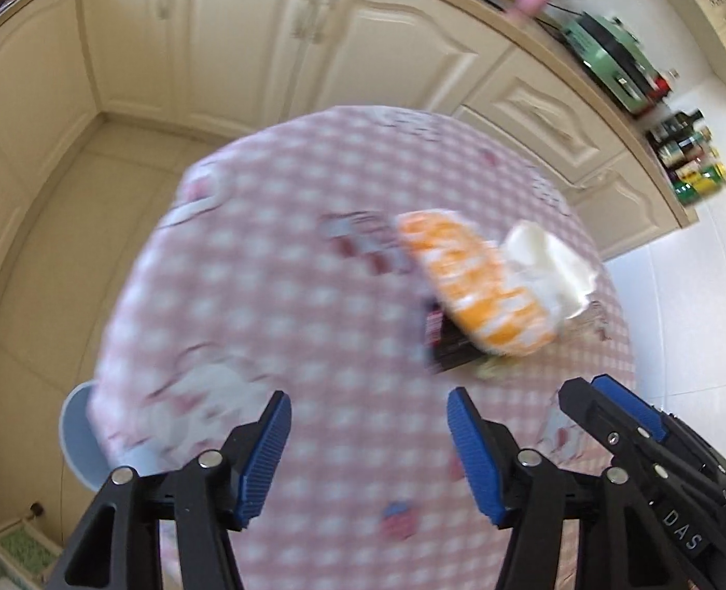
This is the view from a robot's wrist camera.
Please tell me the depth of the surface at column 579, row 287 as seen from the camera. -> 22.1 cm.
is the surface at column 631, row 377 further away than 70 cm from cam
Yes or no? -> No.
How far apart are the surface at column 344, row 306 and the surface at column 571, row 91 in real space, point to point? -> 72.6 cm.
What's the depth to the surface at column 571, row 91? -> 49.0 cm.
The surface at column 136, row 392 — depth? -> 14.4 cm.
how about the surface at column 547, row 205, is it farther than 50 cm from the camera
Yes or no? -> No.
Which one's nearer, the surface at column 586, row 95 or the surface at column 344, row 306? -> The surface at column 344, row 306.
